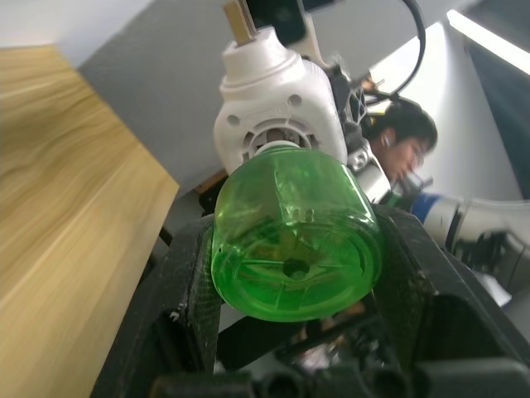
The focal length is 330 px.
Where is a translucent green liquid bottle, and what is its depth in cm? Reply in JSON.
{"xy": [296, 248], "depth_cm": 7.6}
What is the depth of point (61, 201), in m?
0.388
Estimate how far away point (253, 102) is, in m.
0.129
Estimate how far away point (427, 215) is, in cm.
30.9
